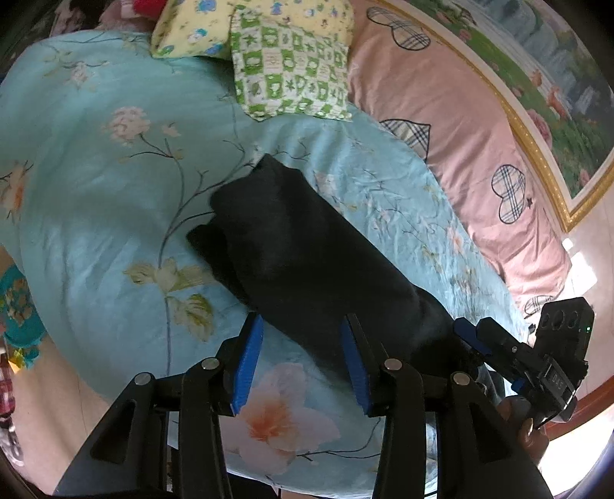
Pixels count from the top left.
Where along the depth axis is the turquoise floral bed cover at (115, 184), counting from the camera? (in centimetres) Around 14.4 cm.
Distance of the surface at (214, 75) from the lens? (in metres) I'd say 0.321 m.
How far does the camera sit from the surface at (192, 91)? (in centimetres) Its depth is about 26.3 cm.
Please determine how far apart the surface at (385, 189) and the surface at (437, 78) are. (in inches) Straight line: 15.9 in.
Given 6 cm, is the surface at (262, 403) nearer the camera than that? no
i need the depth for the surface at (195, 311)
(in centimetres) About 14.4 cm from the camera.
